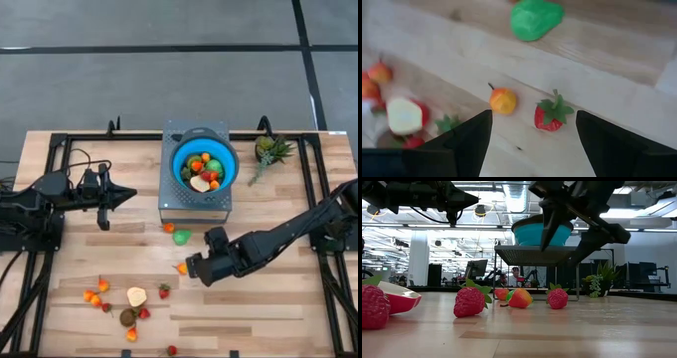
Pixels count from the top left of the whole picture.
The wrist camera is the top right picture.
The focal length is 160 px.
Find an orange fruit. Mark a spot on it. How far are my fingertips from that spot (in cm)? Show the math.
Where the fingertips would meet: pixel (535, 116), depth ≈ 10.9 cm
Orange fruit: pixel (503, 100), depth ≈ 17.8 cm
Forward = object depth - fingertip depth = 17.8 - 10.9 = 6.9 cm
Right of the fingertips ≈ -2.9 cm
Down from the fingertips ≈ -0.6 cm
Total distance = √(forward² + right² + down²) = √(6.9² + (-2.9)² + (-0.6)²) = 7.5 cm
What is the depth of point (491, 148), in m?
0.21
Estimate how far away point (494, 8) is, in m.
0.21
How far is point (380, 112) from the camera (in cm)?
28.4
